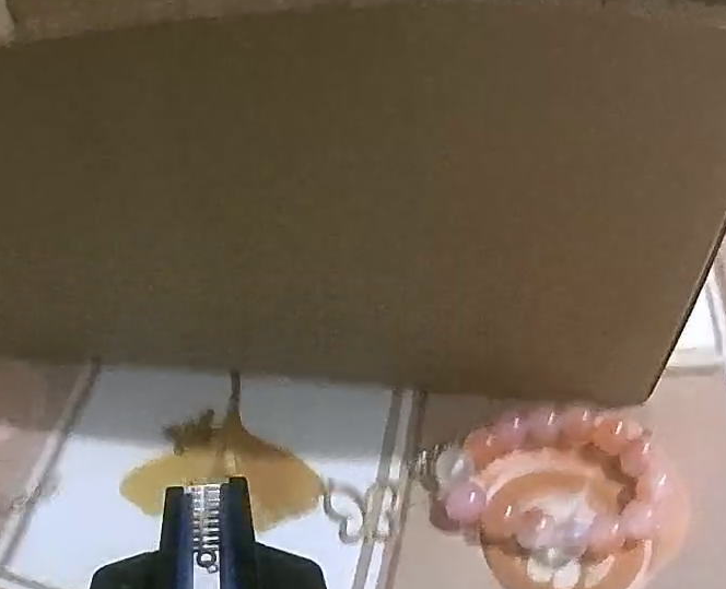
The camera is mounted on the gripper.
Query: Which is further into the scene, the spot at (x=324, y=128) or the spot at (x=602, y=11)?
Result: spot at (x=324, y=128)
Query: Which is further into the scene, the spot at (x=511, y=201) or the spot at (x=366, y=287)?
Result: spot at (x=366, y=287)
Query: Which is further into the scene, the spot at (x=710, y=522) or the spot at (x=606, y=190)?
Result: spot at (x=710, y=522)
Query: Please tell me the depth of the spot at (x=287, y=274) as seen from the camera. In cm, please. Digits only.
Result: 15.5
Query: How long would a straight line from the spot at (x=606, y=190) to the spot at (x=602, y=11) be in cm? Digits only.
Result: 3.8
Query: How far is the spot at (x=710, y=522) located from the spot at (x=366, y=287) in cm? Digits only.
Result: 10.7
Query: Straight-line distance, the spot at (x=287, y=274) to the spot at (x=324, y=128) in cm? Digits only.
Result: 4.4
